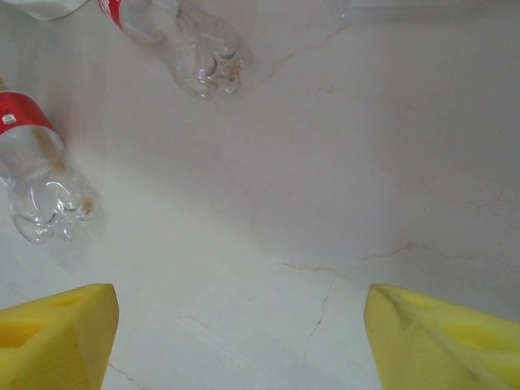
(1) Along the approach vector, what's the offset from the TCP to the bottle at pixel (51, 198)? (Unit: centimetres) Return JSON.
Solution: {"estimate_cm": 18.9}
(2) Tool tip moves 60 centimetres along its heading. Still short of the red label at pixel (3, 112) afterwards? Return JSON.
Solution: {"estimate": false}
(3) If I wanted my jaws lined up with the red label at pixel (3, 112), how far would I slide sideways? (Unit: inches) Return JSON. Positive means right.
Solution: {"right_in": -9.3}
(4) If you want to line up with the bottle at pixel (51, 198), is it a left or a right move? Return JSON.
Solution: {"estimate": "left"}
